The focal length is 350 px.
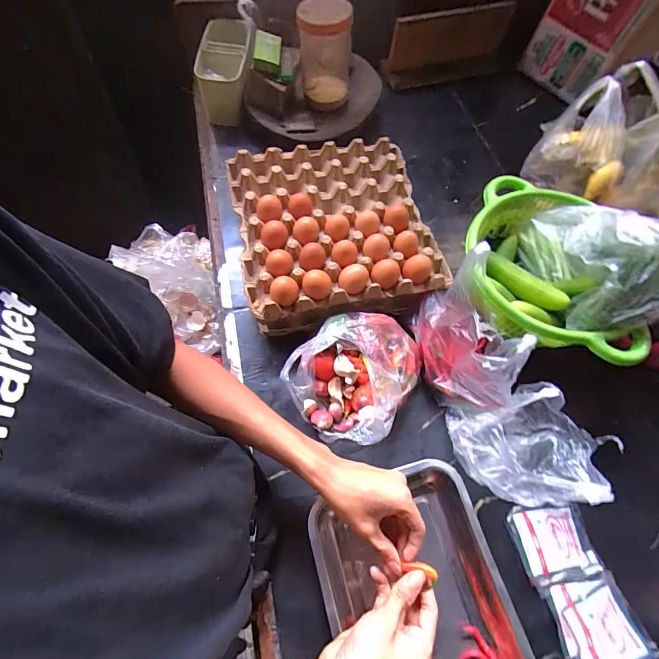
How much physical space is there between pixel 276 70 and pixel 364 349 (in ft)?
1.91

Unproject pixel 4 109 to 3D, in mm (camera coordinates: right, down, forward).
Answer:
(-729, -493, 760)

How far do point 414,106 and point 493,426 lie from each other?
0.77 meters

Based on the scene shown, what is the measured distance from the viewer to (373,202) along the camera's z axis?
57.4 cm

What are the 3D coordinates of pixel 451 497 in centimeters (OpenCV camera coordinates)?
(16.1, 22.2, 47.6)

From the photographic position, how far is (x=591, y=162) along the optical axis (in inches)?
21.41

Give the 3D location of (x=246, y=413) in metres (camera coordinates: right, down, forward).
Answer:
(-0.093, 0.094, 0.393)

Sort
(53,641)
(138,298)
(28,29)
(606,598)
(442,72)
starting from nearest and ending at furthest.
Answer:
(53,641), (138,298), (606,598), (28,29), (442,72)

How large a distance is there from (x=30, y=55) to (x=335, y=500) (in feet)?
3.14

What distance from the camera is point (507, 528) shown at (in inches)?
18.67

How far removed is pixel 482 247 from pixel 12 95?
1004 mm

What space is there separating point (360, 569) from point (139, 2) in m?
1.10

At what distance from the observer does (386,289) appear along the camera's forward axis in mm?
526

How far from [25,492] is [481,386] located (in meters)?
0.42

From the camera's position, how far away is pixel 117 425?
23.2cm

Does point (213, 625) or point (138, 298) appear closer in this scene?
point (213, 625)

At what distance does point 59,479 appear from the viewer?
18.3cm

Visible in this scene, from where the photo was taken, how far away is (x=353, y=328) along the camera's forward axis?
481 mm

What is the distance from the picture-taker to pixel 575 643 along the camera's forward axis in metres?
0.43

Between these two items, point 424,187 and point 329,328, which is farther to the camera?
point 424,187

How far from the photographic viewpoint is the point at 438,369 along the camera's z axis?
0.52m

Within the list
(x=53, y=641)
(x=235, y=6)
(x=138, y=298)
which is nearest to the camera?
(x=53, y=641)

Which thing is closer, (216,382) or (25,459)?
(25,459)
